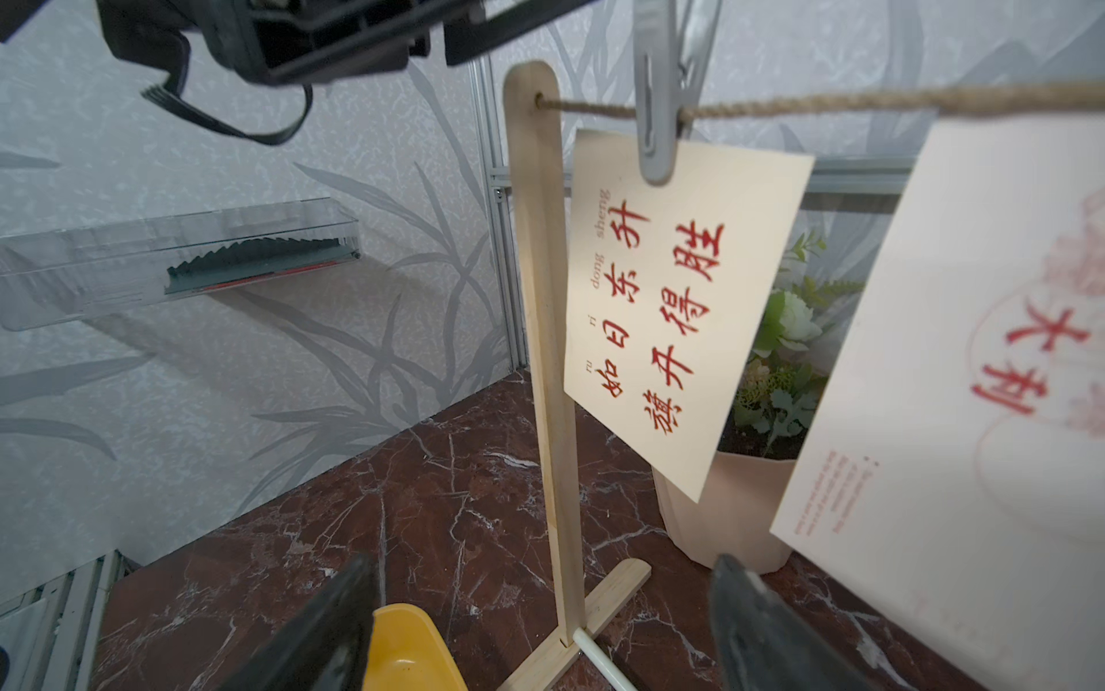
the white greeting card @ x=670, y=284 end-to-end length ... 13.9 cm
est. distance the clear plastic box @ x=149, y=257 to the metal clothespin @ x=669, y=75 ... 65.6 cm
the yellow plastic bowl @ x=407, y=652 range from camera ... 38.5 cm
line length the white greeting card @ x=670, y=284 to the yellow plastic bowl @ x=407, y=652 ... 42.2 cm
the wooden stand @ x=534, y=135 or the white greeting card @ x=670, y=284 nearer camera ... the white greeting card
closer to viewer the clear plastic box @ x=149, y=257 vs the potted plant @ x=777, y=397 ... the potted plant
